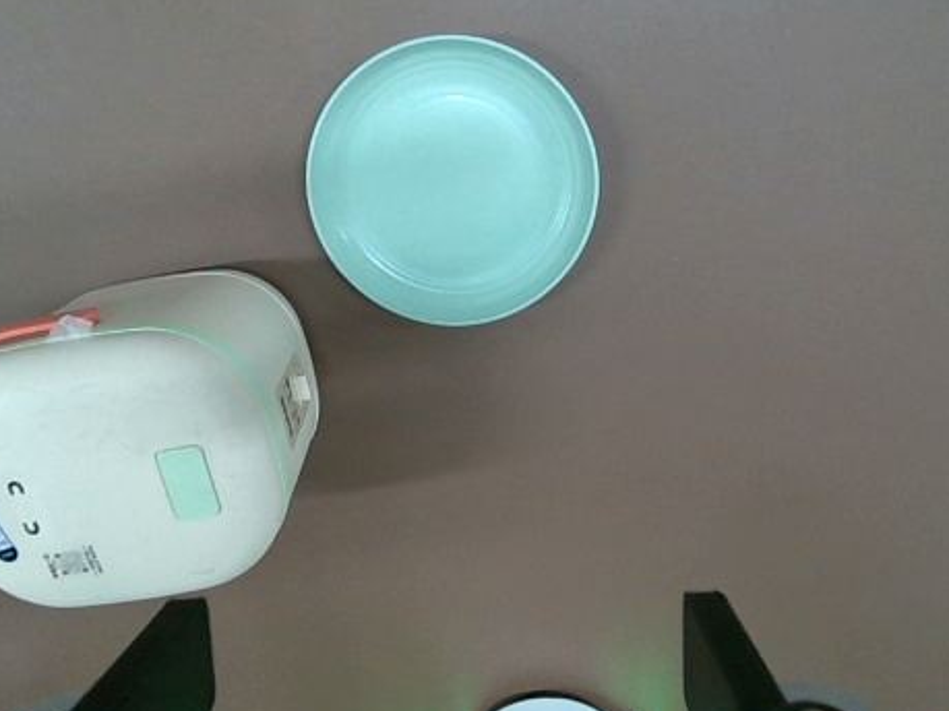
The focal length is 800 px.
Question: Is there more horizontal room between the pale green button located at (180, 466) and the left edge of the photo than between it and the right edge?
Answer: no

Question: Would you need to add to the pale green button located at (180, 466)'s x-coordinate to reach the centre's x?
Answer: yes

